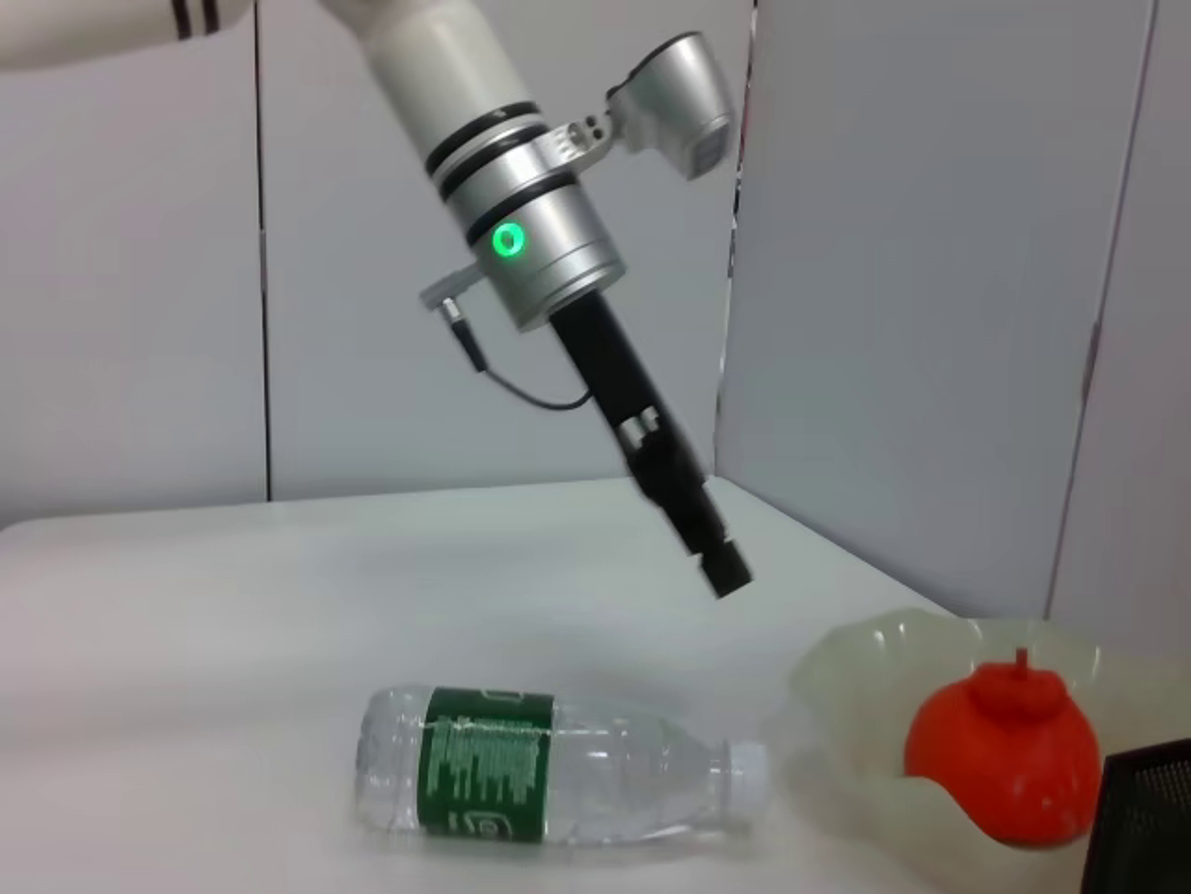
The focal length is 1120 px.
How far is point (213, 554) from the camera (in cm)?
80.1
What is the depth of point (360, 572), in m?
0.784
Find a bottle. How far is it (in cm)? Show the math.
Position in the image: (453, 762)
Endpoints: (358, 754), (767, 786)
Span in the image = sqrt((767 - 358)^2 + (786 - 754)^2) = 410 px
Physical span: about 18.9 cm
Distance = focal length * physical span / span in the image = 1120 * 18.9 / 410 = 51.6 cm
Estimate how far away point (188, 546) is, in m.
0.813
